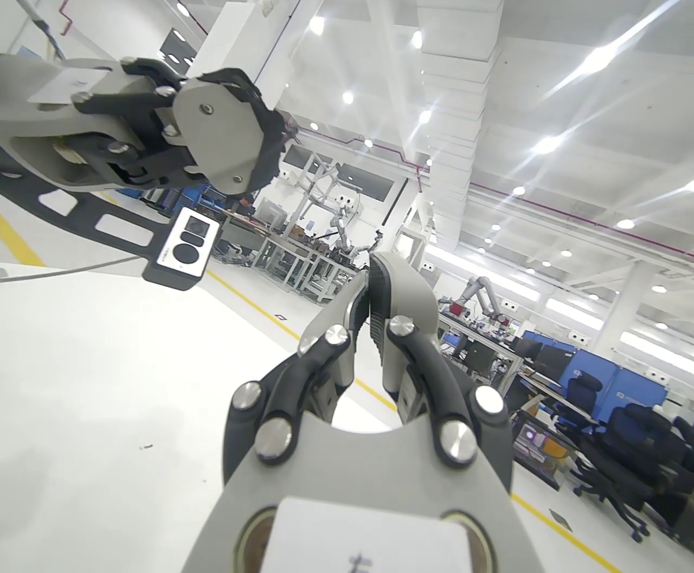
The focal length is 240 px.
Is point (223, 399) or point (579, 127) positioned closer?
point (223, 399)

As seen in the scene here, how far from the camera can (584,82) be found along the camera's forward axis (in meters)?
3.544

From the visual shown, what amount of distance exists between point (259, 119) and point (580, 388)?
142.99 inches

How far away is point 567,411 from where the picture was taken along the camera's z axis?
2.630 metres

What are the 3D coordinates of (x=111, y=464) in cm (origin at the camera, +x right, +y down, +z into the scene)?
(-27.2, 20.8, 25.5)

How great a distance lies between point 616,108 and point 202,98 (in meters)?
5.458

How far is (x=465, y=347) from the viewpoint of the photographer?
3.608 metres

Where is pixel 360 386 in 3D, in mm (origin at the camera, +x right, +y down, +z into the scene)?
(-65, 1093, 2226)

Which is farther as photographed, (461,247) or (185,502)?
(461,247)

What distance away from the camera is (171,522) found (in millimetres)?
236

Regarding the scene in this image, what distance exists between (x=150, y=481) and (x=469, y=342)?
3.894 meters

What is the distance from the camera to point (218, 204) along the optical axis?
13.563 ft

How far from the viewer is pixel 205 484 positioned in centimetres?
28.2

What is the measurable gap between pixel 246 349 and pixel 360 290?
1.885ft

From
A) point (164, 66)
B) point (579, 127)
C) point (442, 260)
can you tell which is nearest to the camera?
point (164, 66)

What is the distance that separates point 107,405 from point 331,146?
830.0 cm

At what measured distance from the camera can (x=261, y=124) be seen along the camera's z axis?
0.449ft

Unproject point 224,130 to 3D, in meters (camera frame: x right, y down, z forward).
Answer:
(-0.077, -0.074, 0.129)

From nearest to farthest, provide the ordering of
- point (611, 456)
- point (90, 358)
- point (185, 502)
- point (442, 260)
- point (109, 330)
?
point (185, 502), point (90, 358), point (109, 330), point (611, 456), point (442, 260)

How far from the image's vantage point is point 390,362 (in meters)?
0.089

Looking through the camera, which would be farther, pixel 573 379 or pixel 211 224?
pixel 573 379

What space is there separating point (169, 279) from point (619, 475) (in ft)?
12.758

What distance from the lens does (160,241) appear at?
0.645ft
